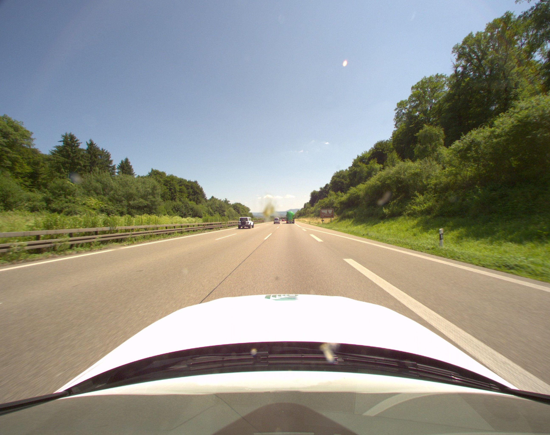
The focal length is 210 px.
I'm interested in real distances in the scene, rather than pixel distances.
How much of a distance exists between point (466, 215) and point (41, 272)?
20.5 metres

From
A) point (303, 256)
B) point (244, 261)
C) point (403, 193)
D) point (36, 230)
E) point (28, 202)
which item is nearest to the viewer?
point (244, 261)

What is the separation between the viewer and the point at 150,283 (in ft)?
16.5

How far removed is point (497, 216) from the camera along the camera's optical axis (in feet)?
36.4

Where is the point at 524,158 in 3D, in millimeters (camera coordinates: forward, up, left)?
(11331, 3127, -13544)

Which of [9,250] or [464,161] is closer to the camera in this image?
[9,250]

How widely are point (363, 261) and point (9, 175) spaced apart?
74.0 metres

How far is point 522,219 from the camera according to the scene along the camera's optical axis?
9715 mm

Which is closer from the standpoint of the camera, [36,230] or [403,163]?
[36,230]

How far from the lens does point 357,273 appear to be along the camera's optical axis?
558cm

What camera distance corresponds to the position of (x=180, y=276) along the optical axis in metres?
5.60

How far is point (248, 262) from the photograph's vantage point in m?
7.31

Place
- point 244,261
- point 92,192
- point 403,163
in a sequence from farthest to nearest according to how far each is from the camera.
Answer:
point 92,192
point 403,163
point 244,261

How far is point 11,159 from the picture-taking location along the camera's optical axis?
49667 mm

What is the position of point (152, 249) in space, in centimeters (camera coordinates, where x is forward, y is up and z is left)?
(1072, -172, 656)

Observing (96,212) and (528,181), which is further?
(96,212)

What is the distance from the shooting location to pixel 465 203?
13791 millimetres

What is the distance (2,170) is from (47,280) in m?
67.3

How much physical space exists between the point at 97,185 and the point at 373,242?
61.2m

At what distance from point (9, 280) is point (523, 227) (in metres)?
18.5

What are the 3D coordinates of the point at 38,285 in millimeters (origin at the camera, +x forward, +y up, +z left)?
(5003, -1656, 5844)

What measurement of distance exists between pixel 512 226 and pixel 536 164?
4.35 meters

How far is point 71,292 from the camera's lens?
4.36 metres
